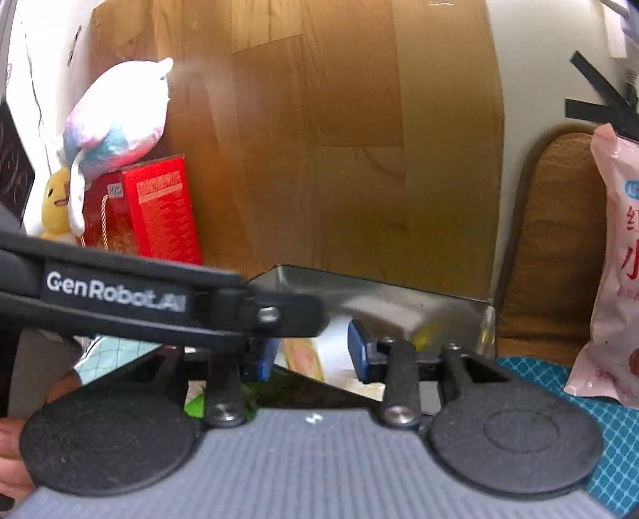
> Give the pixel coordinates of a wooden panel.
(340, 139)
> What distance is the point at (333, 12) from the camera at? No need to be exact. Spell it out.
two hundred thirteen millimetres
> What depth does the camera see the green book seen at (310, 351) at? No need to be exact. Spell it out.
green book not found
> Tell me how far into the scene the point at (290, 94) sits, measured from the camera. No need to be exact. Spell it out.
two hundred sixty-seven millimetres
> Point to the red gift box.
(151, 211)
